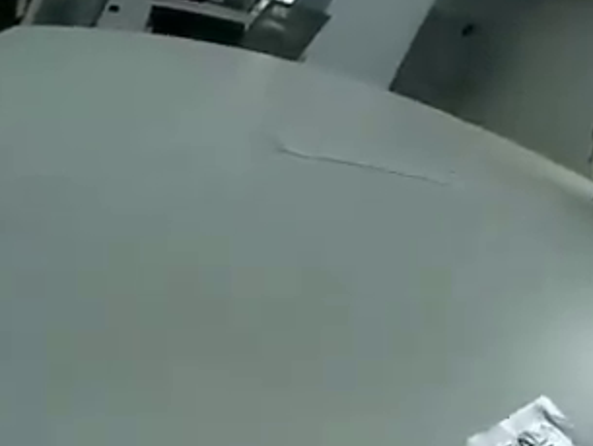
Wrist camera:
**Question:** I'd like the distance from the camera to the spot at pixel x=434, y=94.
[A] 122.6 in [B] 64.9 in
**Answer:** [A]

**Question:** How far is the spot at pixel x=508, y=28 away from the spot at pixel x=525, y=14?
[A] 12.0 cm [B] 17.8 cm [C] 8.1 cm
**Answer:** [B]

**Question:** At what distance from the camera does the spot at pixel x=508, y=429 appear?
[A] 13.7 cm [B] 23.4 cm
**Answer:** [A]

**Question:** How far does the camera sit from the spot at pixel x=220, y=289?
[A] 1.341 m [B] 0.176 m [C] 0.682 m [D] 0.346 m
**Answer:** [B]

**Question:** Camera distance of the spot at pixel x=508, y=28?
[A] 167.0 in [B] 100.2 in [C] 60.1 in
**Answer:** [B]

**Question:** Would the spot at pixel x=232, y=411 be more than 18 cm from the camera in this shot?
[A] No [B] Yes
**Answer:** [A]

